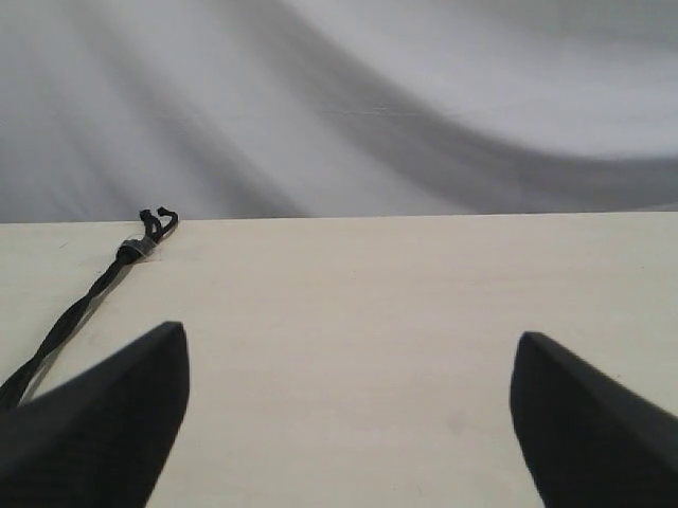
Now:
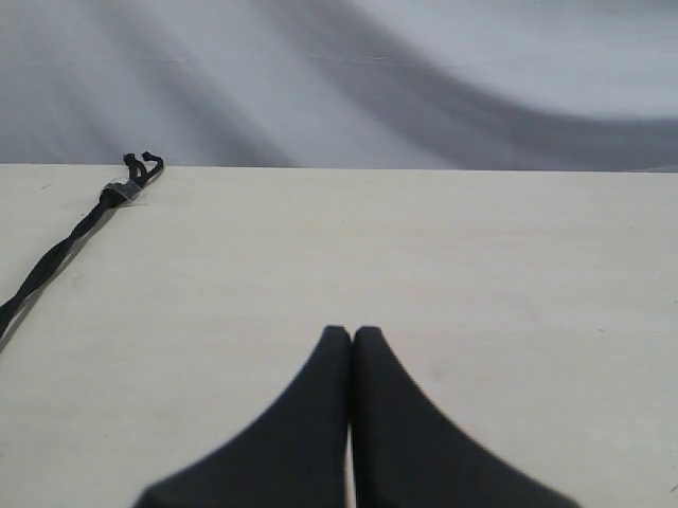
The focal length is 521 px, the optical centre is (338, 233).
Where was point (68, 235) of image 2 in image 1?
[86, 293]
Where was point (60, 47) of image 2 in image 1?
[79, 109]
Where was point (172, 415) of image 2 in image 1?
[188, 476]
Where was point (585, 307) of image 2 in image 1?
[597, 353]
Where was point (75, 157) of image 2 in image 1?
[92, 212]
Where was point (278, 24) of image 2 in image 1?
[285, 81]
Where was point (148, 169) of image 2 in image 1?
[163, 225]
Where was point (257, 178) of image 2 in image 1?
[268, 229]
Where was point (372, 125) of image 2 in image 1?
[379, 172]
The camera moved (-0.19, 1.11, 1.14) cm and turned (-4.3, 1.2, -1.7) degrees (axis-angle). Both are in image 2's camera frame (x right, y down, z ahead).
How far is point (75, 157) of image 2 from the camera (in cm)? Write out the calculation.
Same point in image 1: (92, 212)
Lens distortion: small
With the camera's turn undone = (92, 212) rotated by (4.3, -1.2, 1.7) degrees = (78, 165)
Disparity in y = 165 - 157 = 8 px, too small to triangulate
Depth by eye ~ 95.9 cm
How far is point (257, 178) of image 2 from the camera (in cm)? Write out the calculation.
Same point in image 1: (268, 229)
Lens distortion: small
With the camera's turn undone = (268, 229) rotated by (4.3, -1.2, 1.7) degrees = (257, 187)
Disparity in y = 187 - 178 = 9 px, too small to triangulate
Depth by eye ~ 67.5 cm
